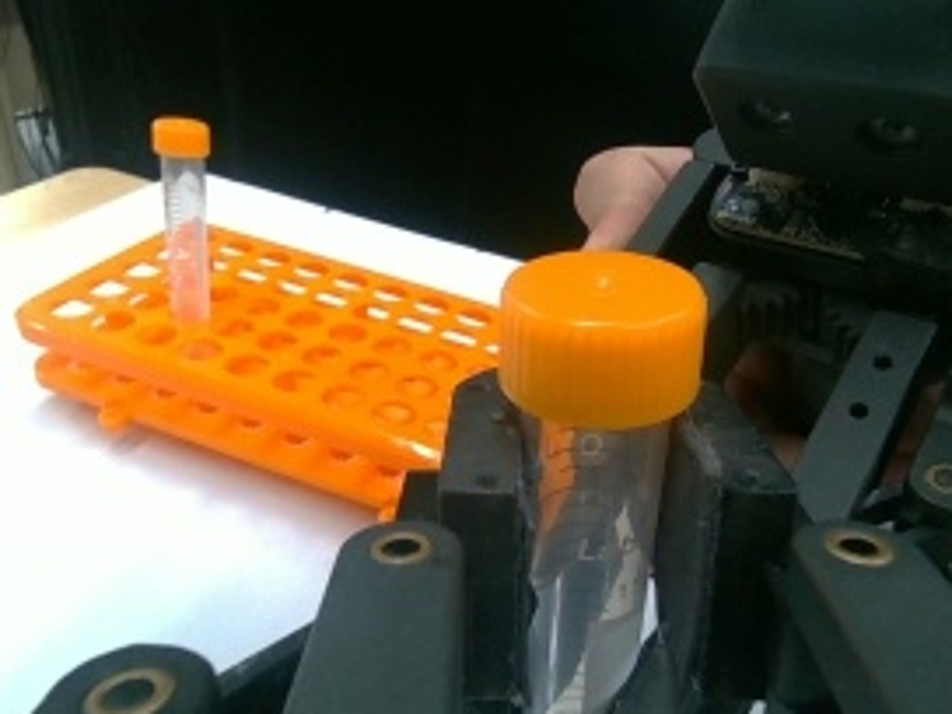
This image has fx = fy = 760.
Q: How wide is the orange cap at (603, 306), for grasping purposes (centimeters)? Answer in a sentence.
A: The orange cap at (603, 306) is roughly 2.1 cm across.
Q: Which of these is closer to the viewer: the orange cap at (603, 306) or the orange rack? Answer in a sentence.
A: Depth-wise, of the orange cap at (603, 306) and the orange rack, the nearer is the orange cap.
